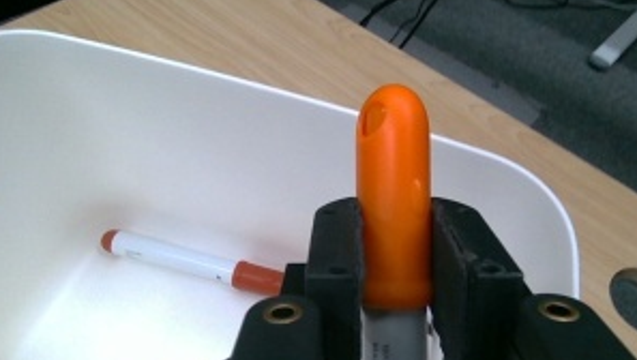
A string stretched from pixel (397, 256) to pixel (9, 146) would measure 21 centimeters.
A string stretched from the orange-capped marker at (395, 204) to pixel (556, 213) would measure 9 centimeters.
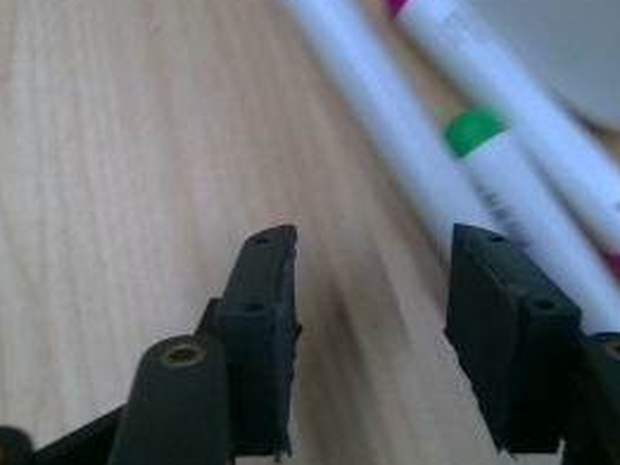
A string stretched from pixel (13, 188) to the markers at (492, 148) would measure 11 centimeters.
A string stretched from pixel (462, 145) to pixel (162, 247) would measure 7 centimeters.
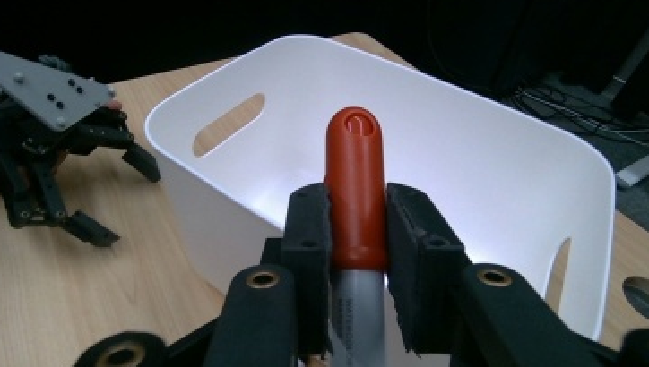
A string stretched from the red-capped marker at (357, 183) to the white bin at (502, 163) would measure 24 centimeters.
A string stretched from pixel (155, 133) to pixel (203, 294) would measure 14 centimeters.
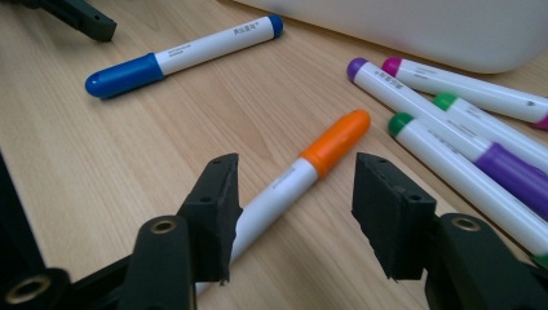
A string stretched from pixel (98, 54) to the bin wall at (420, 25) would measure 22 centimeters.
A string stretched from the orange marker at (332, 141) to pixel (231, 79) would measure 8 centimeters.
